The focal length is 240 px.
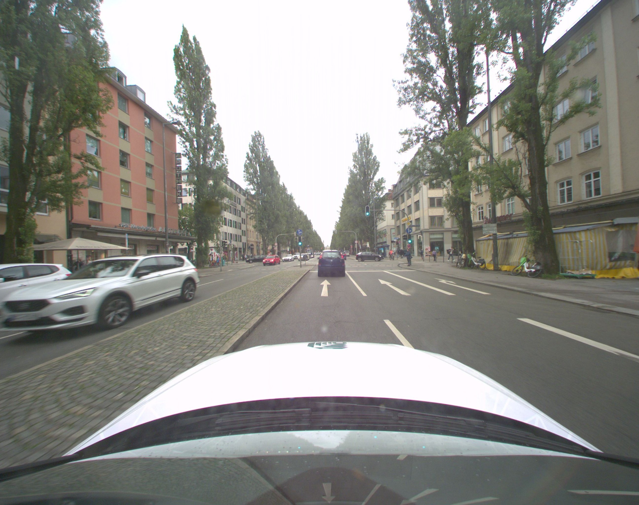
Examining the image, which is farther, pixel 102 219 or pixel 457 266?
pixel 102 219

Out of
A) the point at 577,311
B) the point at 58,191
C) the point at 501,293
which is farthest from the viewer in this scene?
the point at 58,191

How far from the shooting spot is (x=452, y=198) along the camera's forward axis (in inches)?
715

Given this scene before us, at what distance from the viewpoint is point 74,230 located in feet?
64.3

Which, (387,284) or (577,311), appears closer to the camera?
(577,311)

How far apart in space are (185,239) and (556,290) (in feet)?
119

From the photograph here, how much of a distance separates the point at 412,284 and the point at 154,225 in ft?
99.6

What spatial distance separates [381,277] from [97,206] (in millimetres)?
26310

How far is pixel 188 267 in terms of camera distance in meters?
8.36

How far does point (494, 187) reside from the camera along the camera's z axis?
12219 mm

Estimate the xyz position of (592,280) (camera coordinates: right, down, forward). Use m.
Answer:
(10.46, 1.15, 9.32)

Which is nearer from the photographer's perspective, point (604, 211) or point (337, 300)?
point (337, 300)

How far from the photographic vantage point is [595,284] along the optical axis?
8.67 m

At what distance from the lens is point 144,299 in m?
6.22

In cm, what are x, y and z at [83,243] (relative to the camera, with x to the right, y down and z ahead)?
(-1537, -47, 1530)

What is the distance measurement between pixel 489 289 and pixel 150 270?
1184cm

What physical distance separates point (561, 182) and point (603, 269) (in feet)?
35.9

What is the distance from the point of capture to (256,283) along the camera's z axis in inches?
430

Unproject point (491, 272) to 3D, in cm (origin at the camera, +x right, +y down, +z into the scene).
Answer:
(984, 121, 1405)

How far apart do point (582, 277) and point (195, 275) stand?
1572cm

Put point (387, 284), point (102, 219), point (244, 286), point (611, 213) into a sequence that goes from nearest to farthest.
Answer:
point (244, 286)
point (387, 284)
point (611, 213)
point (102, 219)

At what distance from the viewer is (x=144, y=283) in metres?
6.21

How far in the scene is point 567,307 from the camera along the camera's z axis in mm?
6131
